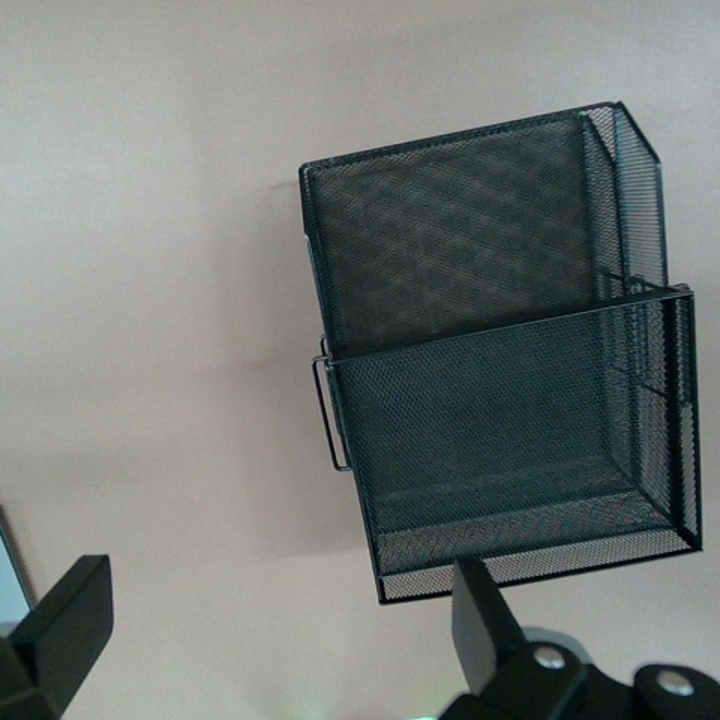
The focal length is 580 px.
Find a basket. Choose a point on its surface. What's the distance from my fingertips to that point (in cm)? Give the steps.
Where the fingertips would meet: pixel (288, 573), depth ≈ 16.4 cm
Basket: pixel (507, 363), depth ≈ 54.7 cm
Forward = object depth - fingertip depth = 54.7 - 16.4 = 38.3 cm
Right of the fingertips ≈ 18.2 cm
Down from the fingertips ≈ -5.9 cm
Distance = √(forward² + right² + down²) = √(38.3² + 18.2² + (-5.9)²) = 42.8 cm
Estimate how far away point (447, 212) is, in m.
0.515
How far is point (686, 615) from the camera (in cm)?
62.0
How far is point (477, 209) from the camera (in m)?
0.514
